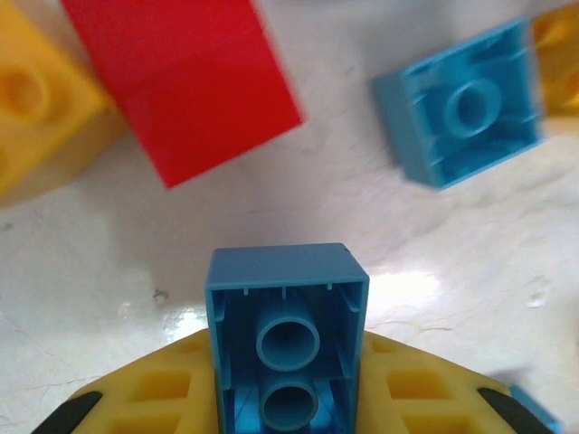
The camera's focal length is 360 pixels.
camera depth of the small blue lego at column 288, row 334	80 mm
lens-to-red lego at column 185, row 81 distance	66 mm
nearer item, the point at column 370, row 395 vs the point at column 403, row 291	The point at column 370, row 395
the point at column 218, row 90 z distance from camera	68 mm
depth margin the point at column 153, row 190 over the point at column 301, row 345	24 mm
